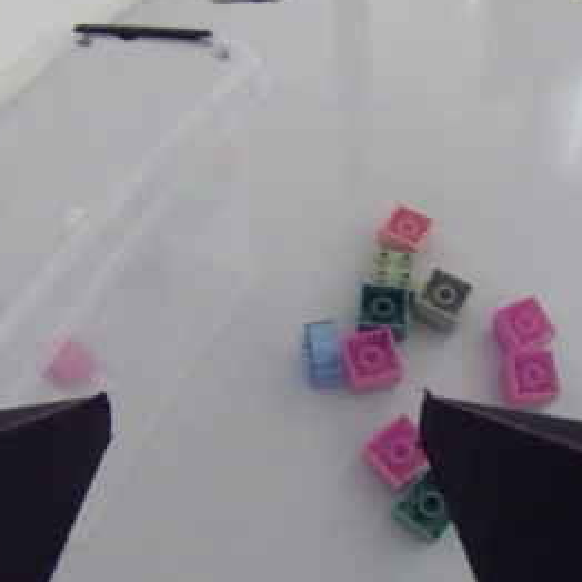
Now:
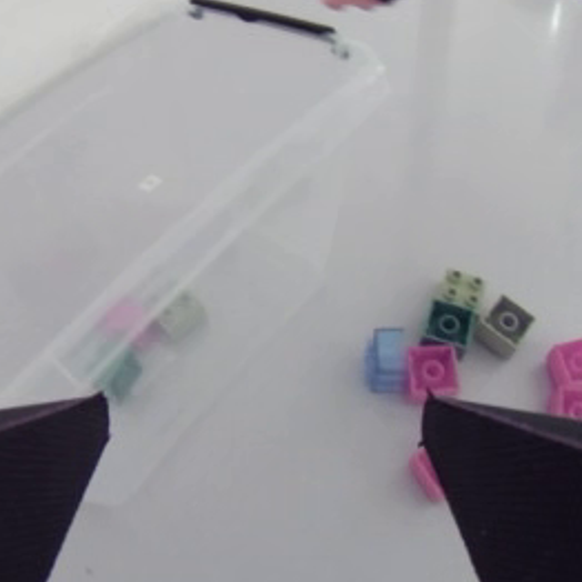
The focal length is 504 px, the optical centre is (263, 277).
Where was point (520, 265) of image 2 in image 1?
[459, 234]
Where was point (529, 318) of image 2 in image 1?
[467, 287]
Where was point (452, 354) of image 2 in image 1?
[389, 336]
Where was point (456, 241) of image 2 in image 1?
[385, 221]
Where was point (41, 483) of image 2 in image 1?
on the gripper
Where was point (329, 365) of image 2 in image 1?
[268, 367]
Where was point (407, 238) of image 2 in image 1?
[334, 227]
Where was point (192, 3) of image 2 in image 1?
[77, 31]
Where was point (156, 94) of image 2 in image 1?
[61, 126]
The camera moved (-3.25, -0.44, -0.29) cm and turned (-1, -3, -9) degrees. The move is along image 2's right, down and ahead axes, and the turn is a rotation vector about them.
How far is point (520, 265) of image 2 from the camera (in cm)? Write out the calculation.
Match in image 1: (459, 234)
Lens distortion: too large to triangulate
Estimated depth ~ 36.3 cm
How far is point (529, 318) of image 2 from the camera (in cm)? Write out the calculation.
Match in image 1: (467, 287)
Lens distortion: too large to triangulate
Estimated depth ~ 31.3 cm
